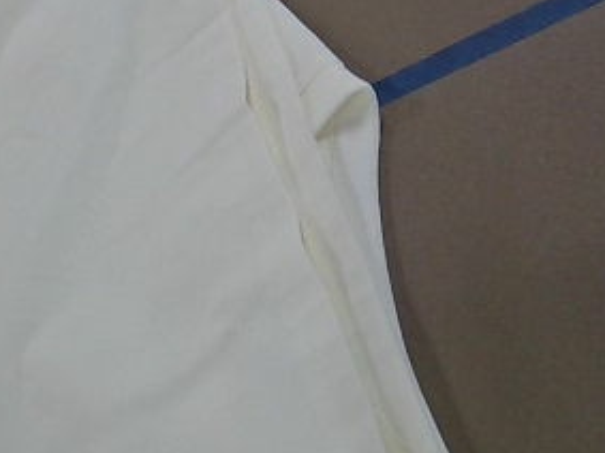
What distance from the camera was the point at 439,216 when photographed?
31.1cm

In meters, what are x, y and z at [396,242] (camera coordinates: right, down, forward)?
(0.030, 0.005, 0.316)

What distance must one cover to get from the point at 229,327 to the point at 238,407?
2.8 cm

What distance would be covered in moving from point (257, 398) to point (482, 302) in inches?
3.16

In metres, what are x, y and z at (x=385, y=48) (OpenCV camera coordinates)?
(0.029, -0.062, 0.345)

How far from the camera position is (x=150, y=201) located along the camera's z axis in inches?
14.64

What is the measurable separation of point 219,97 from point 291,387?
119 millimetres

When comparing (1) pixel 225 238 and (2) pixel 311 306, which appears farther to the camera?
(1) pixel 225 238

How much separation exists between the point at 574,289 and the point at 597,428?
0.133ft

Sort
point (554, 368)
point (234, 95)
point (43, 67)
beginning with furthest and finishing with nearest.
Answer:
point (43, 67), point (234, 95), point (554, 368)

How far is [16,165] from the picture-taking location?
0.417 m

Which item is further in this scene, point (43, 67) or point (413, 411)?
point (43, 67)

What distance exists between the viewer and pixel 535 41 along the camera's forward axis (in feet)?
1.032

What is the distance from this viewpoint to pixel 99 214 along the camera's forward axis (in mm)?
383

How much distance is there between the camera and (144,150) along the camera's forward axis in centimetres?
38.4

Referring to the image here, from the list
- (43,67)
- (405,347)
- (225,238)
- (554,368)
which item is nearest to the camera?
(554,368)

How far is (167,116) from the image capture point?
0.384 meters

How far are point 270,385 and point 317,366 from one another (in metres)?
0.018

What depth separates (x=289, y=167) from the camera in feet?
1.127

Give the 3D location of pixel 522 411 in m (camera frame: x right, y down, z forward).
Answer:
(0.062, 0.053, 0.276)

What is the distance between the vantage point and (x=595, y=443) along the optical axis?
262mm

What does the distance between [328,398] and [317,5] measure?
149mm
